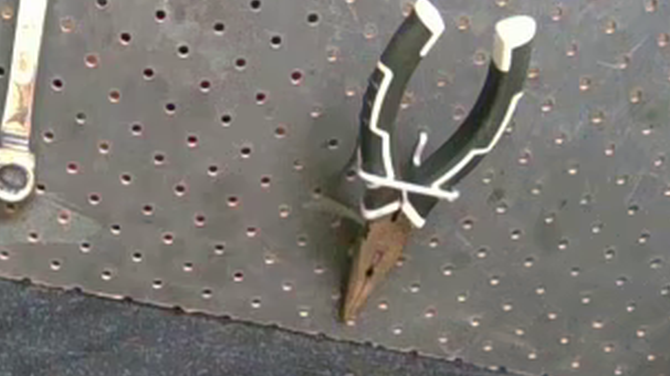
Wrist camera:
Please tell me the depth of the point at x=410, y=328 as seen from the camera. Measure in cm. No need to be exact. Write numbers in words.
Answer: Forty centimetres.
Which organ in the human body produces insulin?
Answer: Insulin is produced by the pancreas.
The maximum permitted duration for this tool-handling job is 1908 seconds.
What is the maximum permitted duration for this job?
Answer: The maximum permitted duration is 1908 seconds.
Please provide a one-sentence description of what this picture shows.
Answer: The picture shows black-and-white-handled pliers and part of a silver wrench against a grey perforated panel, with a dark surface along the lower edge.
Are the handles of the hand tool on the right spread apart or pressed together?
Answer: The handles are spread apart.
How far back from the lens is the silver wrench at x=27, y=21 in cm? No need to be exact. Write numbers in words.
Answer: Twenty-nine centimetres.
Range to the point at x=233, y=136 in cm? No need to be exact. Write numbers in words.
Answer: Thirty-three centimetres.
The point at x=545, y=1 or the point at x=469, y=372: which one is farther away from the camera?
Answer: The point at x=469, y=372.
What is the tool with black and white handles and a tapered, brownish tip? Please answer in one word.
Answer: Pliers.
